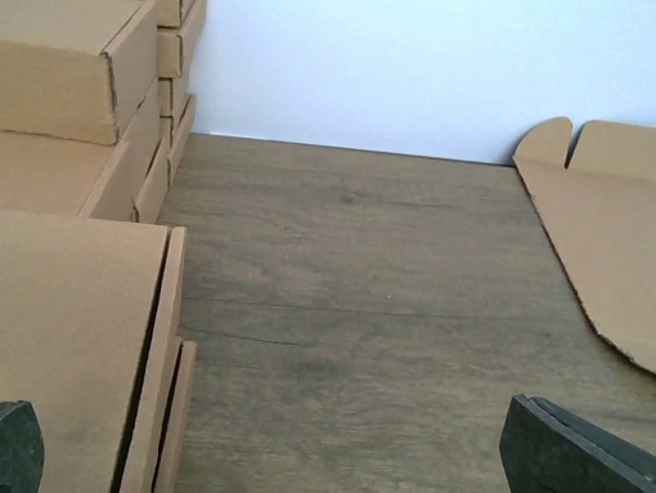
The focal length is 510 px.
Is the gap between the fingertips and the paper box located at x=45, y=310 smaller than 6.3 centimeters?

No

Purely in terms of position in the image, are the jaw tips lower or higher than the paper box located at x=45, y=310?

Lower

